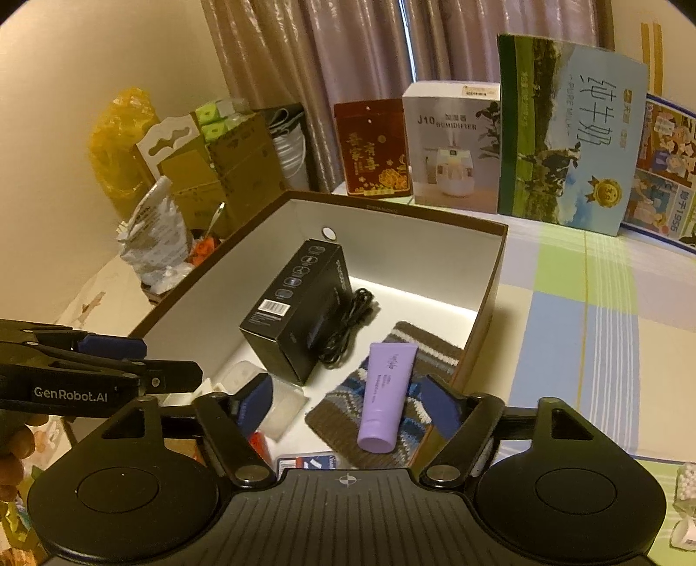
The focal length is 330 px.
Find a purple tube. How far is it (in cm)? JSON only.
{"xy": [390, 364], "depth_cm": 27.8}
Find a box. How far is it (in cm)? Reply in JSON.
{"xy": [453, 120], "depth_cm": 37.1}
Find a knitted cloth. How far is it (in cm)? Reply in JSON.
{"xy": [334, 419], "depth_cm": 25.8}
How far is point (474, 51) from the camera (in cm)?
89.1
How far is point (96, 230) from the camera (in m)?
1.16
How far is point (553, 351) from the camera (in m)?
0.28
